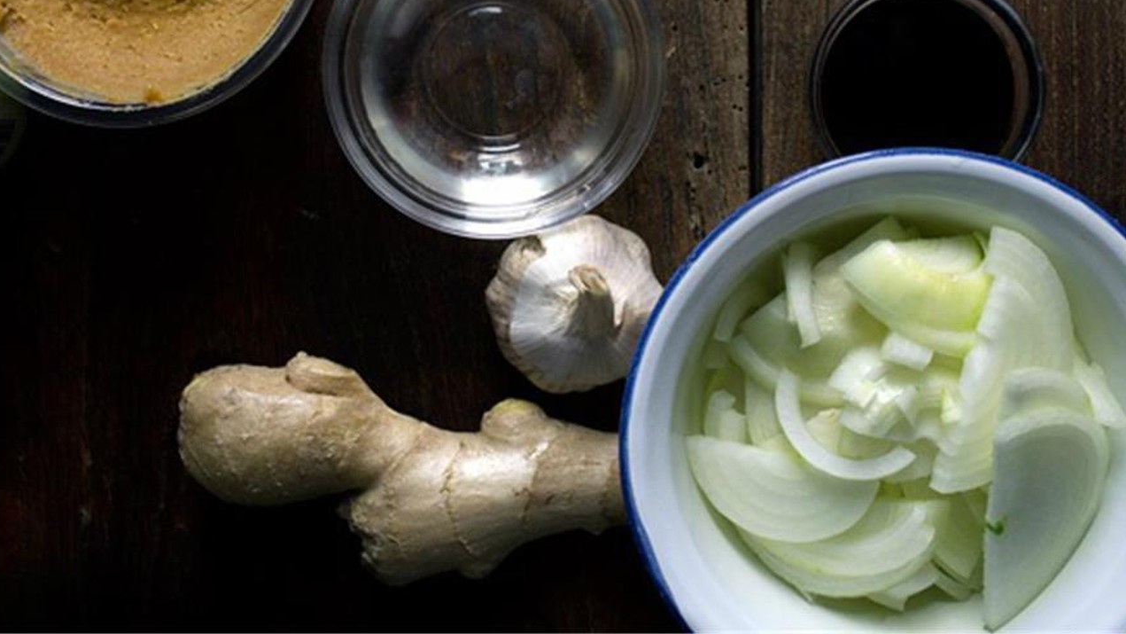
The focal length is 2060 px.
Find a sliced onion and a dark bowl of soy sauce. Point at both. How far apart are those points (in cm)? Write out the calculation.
Sliced onion: pixel (1037, 503), depth: about 57.3 cm
Dark bowl of soy sauce: pixel (927, 69), depth: about 64.7 cm
Offset in the image plane: about 12.4 cm
Depth offset = 64.7 - 57.3 = 7.4 cm
Straight-line distance = sqrt(offset in the image plane^2 + depth offset^2) = sqrt(12.4^2 + 7.4^2) = 14.4 cm
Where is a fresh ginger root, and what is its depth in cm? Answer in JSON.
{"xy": [395, 465], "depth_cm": 64.4}
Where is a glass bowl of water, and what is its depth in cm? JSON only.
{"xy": [493, 66], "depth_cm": 67.5}
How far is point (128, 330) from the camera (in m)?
0.665
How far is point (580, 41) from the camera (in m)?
0.675
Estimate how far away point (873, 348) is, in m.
0.584
